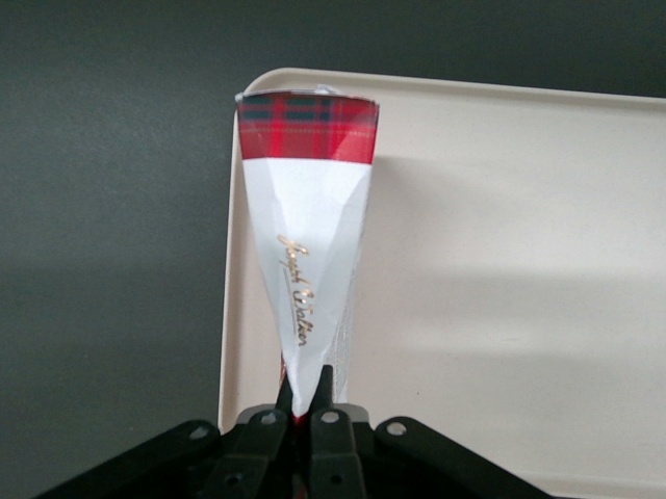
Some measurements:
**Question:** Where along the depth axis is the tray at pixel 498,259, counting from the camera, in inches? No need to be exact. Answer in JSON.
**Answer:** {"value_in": 11}

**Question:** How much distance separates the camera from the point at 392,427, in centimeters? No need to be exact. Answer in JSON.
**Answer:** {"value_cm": 11}

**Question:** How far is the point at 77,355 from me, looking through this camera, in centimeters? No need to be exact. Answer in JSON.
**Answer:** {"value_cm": 28}

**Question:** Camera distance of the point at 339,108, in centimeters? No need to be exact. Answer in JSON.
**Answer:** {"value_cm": 12}

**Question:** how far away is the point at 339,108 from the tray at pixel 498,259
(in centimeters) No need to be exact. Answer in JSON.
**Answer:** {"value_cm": 19}

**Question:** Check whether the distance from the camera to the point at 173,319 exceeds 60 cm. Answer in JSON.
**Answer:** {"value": false}

